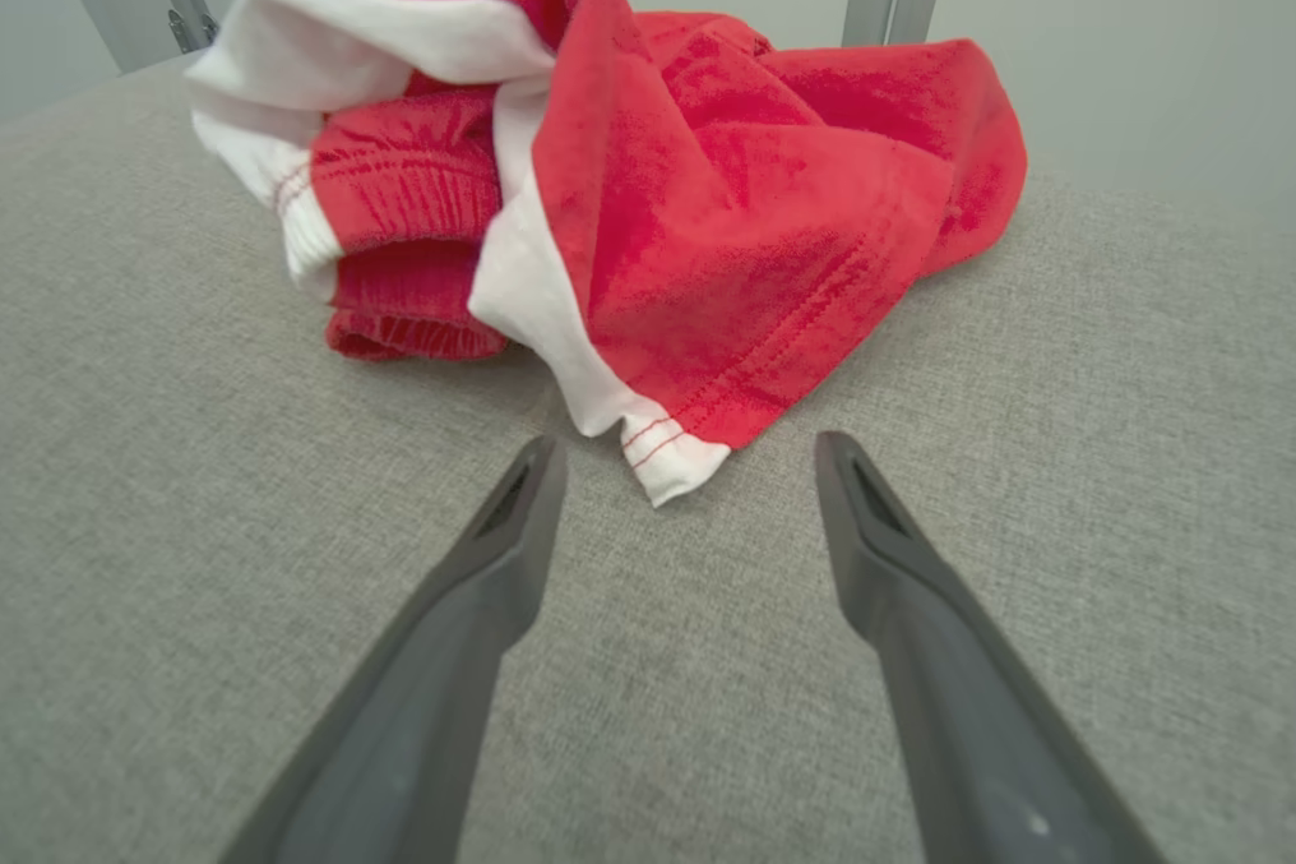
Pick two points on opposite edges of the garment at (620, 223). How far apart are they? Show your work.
Real size: about 16.8 cm
Opposite edges: (193, 115), (901, 295)
Size in pixels = sqrt((901 - 193)^2 + (295 - 115)^2) = 731 px
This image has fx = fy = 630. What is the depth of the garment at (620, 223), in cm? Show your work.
Depth = focal length * real size / size in pixels = 630 * 16.8 / 731 = 14.5 cm
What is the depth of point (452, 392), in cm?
16.9
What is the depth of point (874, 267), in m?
0.15
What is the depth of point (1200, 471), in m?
0.15
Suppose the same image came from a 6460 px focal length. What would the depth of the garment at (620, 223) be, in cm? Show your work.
Depth = focal length * real size / size in pixels = 6460 * 16.8 / 731 = 148.5 cm
